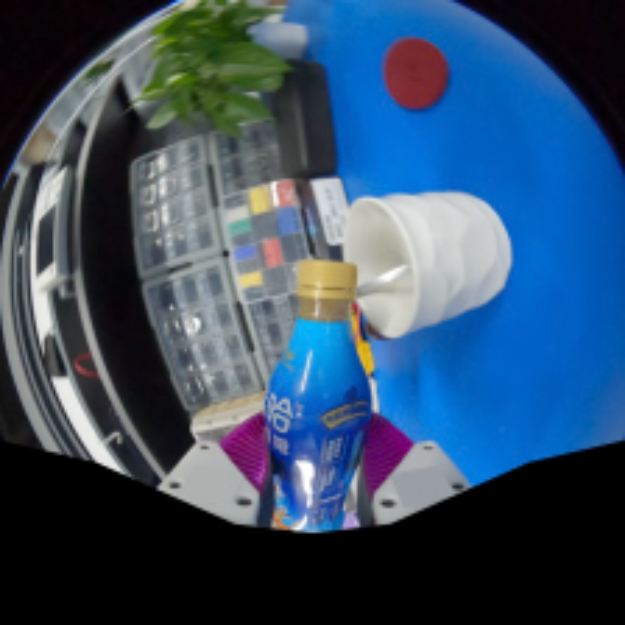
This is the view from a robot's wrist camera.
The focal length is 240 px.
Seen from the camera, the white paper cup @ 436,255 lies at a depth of 10.4 centimeters.
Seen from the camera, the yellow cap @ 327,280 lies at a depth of 9.1 centimeters.
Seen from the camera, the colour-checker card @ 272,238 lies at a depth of 38.8 centimeters.
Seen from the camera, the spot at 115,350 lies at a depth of 31.3 centimeters.
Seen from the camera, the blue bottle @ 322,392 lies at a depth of 8.7 centimeters.
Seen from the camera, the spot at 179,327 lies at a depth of 41.7 centimeters.
